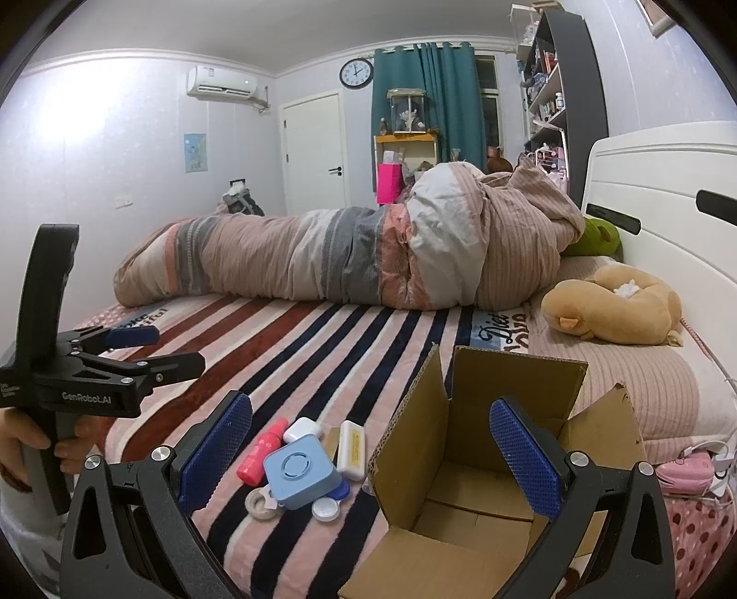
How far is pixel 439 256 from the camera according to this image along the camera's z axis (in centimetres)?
59.1

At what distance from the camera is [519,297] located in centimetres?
63.3

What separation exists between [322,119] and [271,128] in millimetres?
689

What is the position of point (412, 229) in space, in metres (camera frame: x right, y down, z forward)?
(0.099, -0.191, 0.620)

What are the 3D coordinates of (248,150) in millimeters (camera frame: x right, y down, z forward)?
(-1382, -1864, 2637)

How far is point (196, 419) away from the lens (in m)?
0.38

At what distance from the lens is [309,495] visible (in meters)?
0.26

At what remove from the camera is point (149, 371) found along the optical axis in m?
0.12

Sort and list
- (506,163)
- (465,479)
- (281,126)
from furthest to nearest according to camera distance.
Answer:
(281,126) > (506,163) > (465,479)

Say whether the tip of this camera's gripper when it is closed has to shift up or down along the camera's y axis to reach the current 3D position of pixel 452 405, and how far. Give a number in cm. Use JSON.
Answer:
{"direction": "down", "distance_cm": 5.8}

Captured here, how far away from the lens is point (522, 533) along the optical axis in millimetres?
201

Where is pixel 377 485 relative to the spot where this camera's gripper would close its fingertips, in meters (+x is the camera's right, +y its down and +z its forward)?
(0.004, 0.066, 0.018)

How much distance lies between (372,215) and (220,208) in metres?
2.20

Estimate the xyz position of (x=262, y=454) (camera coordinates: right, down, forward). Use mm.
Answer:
(-136, 179, 311)

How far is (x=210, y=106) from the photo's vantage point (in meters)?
1.97

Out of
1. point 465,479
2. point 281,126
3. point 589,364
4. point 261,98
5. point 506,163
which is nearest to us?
point 465,479

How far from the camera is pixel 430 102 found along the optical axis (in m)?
2.23

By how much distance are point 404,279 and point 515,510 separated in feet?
1.83

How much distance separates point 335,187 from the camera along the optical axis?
3.16 metres

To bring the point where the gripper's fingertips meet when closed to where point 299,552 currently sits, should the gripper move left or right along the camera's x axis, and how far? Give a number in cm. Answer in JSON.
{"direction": "left", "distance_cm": 7.3}

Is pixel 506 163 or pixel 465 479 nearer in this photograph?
pixel 465 479

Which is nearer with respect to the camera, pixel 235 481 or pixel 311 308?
pixel 235 481

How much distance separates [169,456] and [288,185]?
3829mm

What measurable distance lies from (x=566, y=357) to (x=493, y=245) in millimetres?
300

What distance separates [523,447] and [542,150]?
233.5 cm

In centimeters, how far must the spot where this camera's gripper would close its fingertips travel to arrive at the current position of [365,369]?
38.8

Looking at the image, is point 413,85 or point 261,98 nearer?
point 413,85
